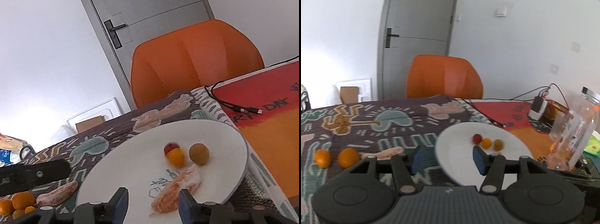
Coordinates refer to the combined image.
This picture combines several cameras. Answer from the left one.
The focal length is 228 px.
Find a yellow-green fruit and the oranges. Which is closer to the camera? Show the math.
Yellow-green fruit: pixel (199, 153), depth ≈ 26.7 cm
Oranges: pixel (23, 200), depth ≈ 33.8 cm
Compare the depths: 26.7 < 33.8
Closer: yellow-green fruit
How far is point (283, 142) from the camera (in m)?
0.26
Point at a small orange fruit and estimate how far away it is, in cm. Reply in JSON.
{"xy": [175, 157], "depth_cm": 28.3}
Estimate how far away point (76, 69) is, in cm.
165.8
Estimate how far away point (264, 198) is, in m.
0.17
